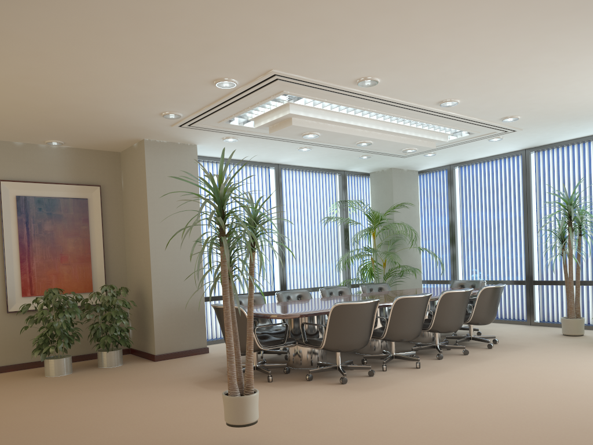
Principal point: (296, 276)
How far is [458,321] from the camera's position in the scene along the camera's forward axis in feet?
21.0

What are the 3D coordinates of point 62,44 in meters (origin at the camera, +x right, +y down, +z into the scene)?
(-1.80, -1.79, 3.94)

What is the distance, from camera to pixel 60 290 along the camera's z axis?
6445 mm

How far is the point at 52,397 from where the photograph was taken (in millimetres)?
5278

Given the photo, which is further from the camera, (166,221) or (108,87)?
(166,221)

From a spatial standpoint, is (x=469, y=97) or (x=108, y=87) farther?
(x=469, y=97)

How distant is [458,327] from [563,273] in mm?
3231

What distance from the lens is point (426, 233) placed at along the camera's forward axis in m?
10.7

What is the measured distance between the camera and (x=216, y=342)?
8347mm

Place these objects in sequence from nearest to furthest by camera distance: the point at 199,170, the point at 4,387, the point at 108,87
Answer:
the point at 108,87
the point at 4,387
the point at 199,170

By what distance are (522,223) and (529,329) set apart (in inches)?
75.8

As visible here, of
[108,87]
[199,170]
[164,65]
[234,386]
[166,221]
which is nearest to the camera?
[234,386]

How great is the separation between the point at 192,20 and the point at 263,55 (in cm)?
81

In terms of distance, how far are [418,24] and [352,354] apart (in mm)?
4252

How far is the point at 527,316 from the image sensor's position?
8.89m

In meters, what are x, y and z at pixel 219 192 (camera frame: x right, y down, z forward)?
(-0.51, -0.55, 3.34)

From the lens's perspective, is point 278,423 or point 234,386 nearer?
point 234,386

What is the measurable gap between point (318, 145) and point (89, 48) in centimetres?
424

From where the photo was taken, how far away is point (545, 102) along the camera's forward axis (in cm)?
607

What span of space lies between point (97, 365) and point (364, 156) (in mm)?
5349

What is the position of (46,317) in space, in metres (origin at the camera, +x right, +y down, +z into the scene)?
(-3.20, 0.52, 6.54)

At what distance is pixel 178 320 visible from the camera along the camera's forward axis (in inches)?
285

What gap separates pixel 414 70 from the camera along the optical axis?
484 centimetres
